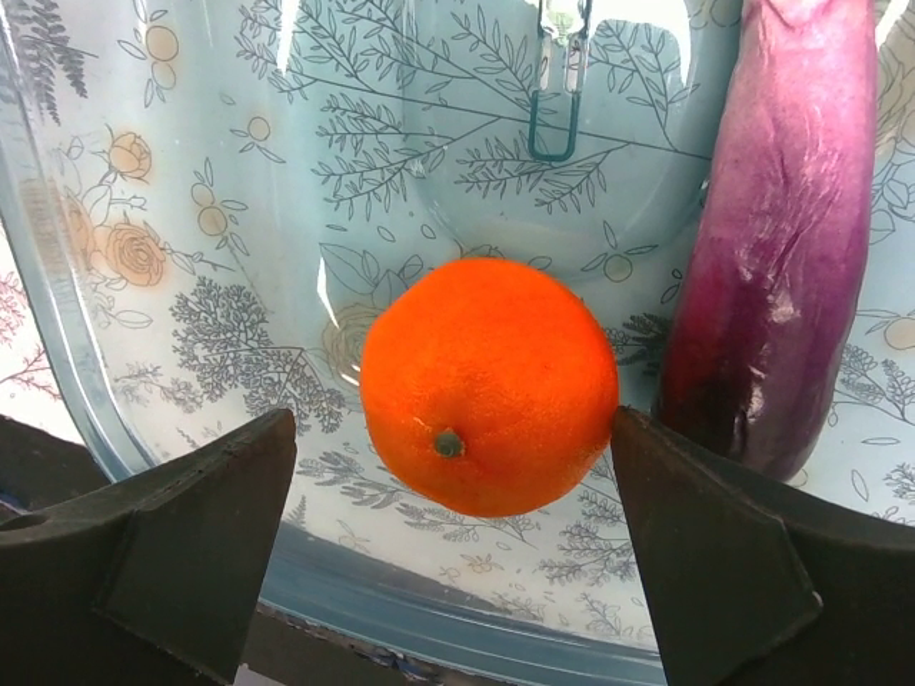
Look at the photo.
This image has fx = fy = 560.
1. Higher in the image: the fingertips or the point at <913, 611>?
the fingertips
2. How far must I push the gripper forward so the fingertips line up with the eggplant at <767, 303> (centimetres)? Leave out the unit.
1.5
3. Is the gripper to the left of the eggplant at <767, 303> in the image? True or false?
true
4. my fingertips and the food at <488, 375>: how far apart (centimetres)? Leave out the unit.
2.2
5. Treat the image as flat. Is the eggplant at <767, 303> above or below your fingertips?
above
